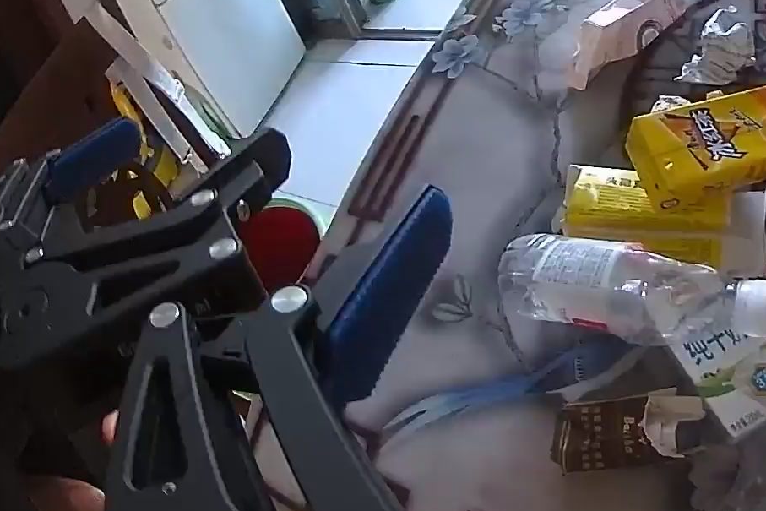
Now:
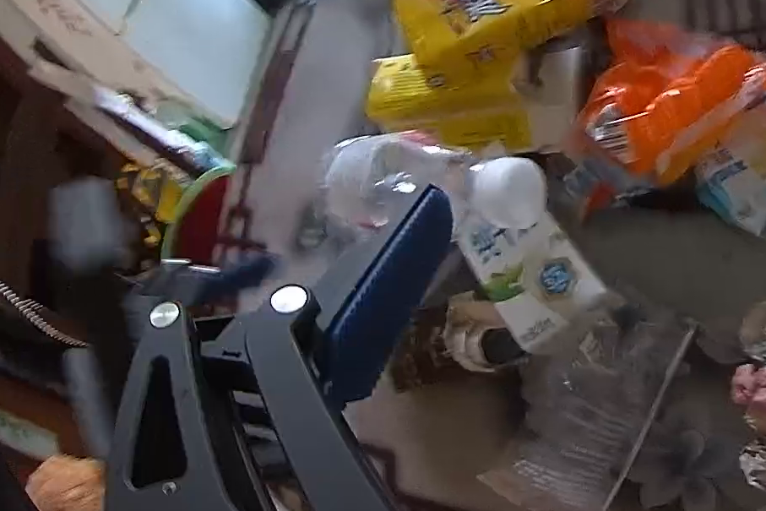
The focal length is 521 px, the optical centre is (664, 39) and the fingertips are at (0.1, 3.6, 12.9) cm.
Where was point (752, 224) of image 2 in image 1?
out of view
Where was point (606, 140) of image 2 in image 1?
out of view
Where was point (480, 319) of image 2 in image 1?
[677, 412]
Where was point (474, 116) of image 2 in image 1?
[673, 237]
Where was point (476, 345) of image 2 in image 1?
[671, 435]
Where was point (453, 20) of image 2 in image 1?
[698, 155]
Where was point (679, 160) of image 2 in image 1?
out of view
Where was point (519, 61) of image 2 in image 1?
[728, 197]
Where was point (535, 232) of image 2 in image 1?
[746, 342]
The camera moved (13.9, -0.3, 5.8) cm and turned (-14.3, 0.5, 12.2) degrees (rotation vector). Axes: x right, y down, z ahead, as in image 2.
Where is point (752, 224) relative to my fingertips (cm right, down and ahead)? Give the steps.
Match in image 1: out of view, so can't triangulate
Depth by eye ≈ 24.4 cm
Right of the camera ≈ 4.3 cm
Down from the camera ≈ 9.2 cm
Offset = (right, down, depth) - fingertips = (4.3, 9.2, 24.4) - (0.1, 3.6, 12.9) = (4.2, 5.6, 11.5) cm
Would the fingertips close on that exact spot? no
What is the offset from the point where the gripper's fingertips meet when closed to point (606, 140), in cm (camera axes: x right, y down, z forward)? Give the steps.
Match in image 1: out of view, so can't triangulate
Depth by eye ≈ 23.8 cm
Right of the camera = (x - centre x) × depth / focal length = (606 - 664) × 23.8 / 521 = -2.6 cm
Down from the camera = (y - centre y) × depth / focal length = (140 - 39) × 23.8 / 521 = 4.6 cm
Offset = (right, down, depth) - fingertips = (-2.6, 4.6, 23.8) - (0.1, 3.6, 12.9) = (-2.7, 1.0, 10.9) cm
Would the fingertips close on that exact spot? no
